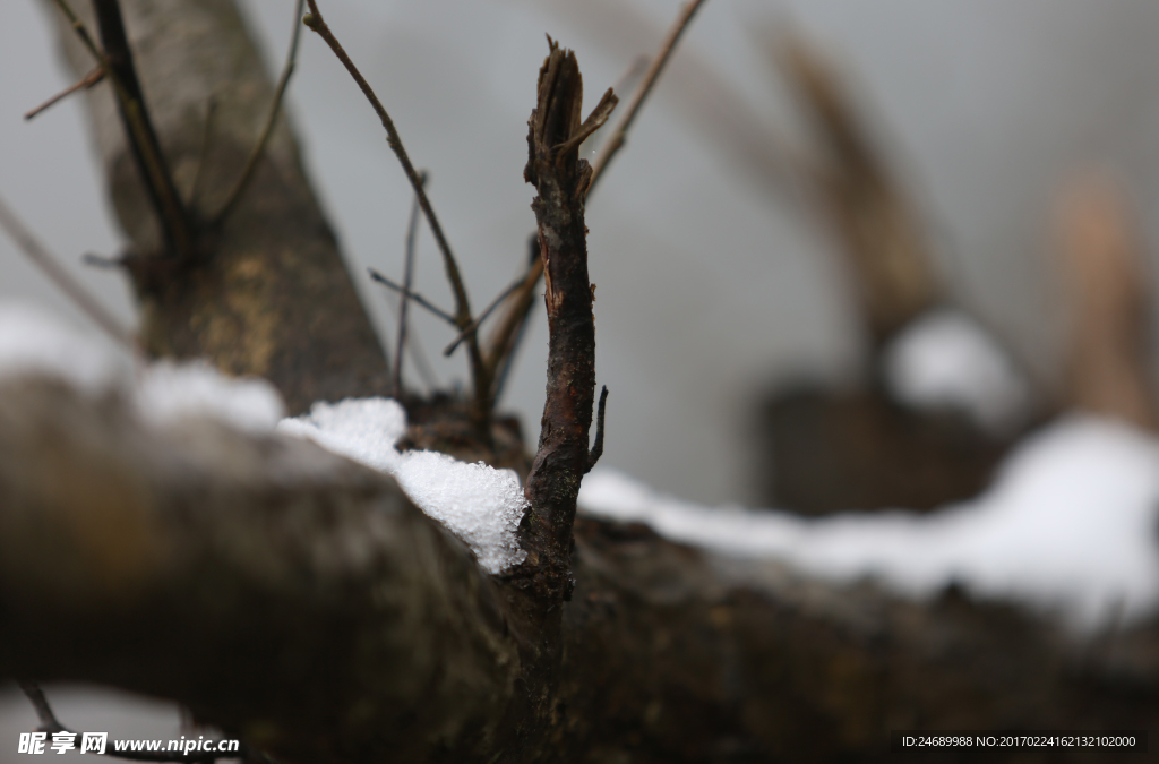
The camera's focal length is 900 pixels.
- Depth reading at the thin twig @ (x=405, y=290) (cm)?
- The photo places the thin twig @ (x=405, y=290) at a depth of 21.2 cm.
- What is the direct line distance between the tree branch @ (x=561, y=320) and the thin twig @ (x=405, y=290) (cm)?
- Between the tree branch @ (x=561, y=320) and the thin twig @ (x=405, y=290), the distance is 6.5 cm.
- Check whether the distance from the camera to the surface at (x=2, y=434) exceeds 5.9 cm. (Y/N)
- Y
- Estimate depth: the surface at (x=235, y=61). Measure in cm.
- Relative to the camera, the surface at (x=235, y=61) sits at a depth of 29.2 cm.
